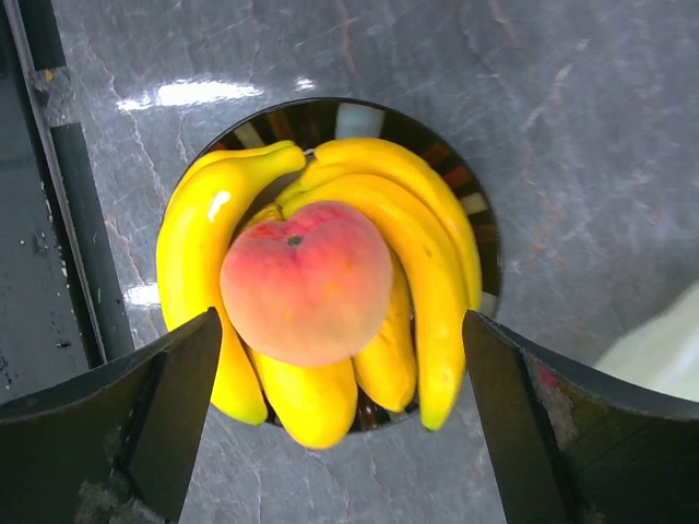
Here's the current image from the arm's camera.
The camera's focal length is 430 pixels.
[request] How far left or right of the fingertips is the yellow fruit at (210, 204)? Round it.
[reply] left by 6 centimetres
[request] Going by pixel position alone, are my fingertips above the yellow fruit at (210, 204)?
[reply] no
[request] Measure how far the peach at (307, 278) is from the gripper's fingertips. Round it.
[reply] 3 centimetres
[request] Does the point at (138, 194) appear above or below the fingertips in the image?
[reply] above
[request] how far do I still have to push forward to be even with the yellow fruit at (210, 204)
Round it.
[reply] 8 centimetres
